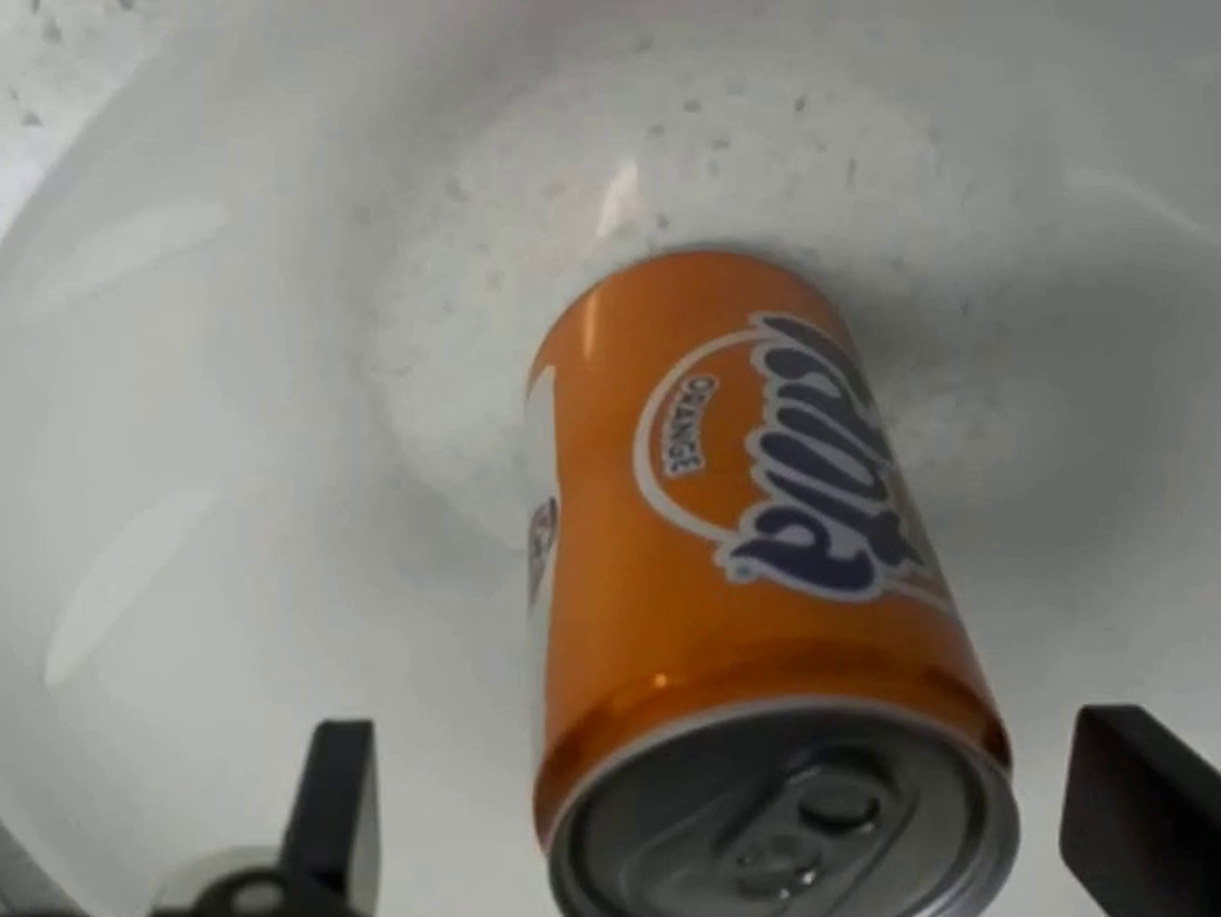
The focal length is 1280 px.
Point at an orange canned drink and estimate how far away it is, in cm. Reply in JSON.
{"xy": [771, 789], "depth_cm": 14.3}
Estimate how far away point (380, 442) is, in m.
0.235
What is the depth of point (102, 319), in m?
0.168
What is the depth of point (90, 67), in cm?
19.4
